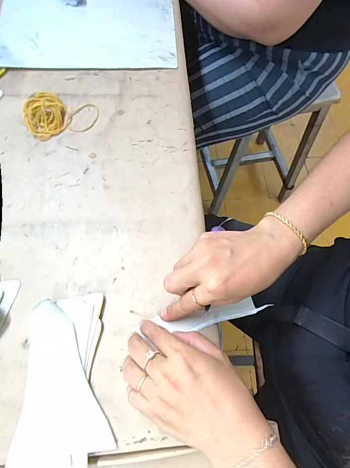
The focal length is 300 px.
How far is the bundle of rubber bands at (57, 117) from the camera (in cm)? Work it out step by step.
Endpoints: (25, 124), (96, 107)
True size ≈ 10.6 cm
Apparent size = sqrt((96 - 25)^2 + (124 - 107)^2) = 73 px
Depth = focal length * true size / apparent size = 300 * 10.6 / 73 = 43.6 cm
